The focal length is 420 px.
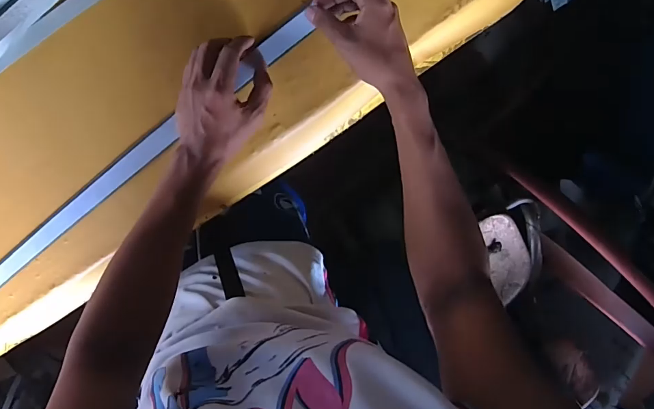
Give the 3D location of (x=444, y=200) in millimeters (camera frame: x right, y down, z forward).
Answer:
(117, -2, 407)

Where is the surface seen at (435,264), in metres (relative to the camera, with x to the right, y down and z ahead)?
(0.113, 0.062, 0.420)

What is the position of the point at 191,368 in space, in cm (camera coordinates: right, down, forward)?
(-12.0, 16.1, 36.7)

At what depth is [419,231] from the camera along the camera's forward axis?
0.428 metres

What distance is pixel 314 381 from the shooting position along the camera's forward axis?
0.300 metres

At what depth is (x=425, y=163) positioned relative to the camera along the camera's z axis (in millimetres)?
404

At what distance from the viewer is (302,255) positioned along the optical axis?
57.0cm

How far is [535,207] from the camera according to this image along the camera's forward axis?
3.456ft

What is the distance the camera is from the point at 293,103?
0.469 m

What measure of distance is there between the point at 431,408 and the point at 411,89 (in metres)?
0.274

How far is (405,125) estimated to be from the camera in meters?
0.400

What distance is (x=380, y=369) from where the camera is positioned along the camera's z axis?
0.968 ft

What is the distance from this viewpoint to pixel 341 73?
469 millimetres
